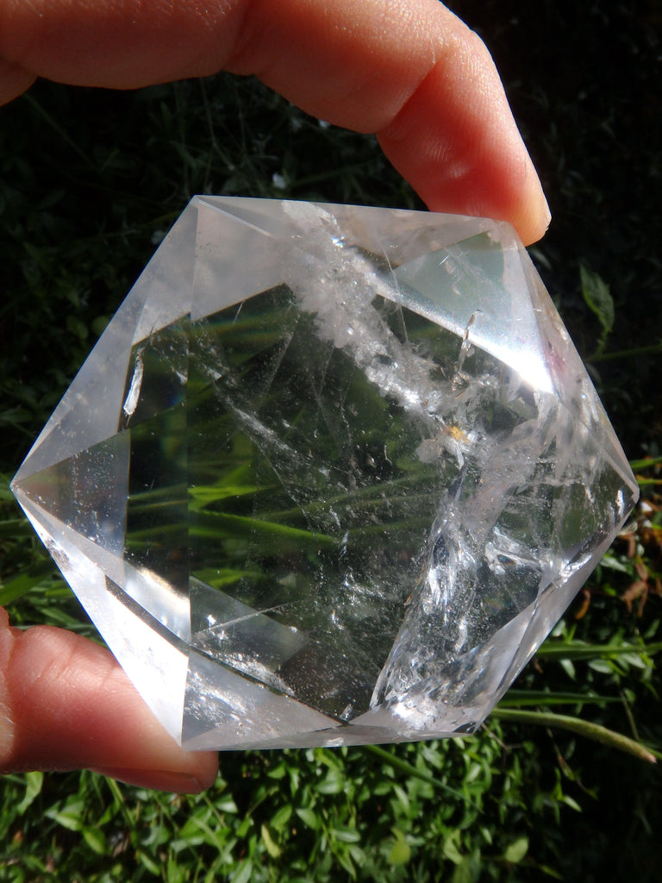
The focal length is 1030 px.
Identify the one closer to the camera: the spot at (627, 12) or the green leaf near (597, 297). The green leaf near (597, 297), it seems.
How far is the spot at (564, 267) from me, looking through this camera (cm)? Looks like 34.6 cm.
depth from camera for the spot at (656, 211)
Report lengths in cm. Estimated at 36.6 cm.
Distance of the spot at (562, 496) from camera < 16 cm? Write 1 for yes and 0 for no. 0
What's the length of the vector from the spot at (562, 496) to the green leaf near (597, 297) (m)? Estimated: 0.111 m.
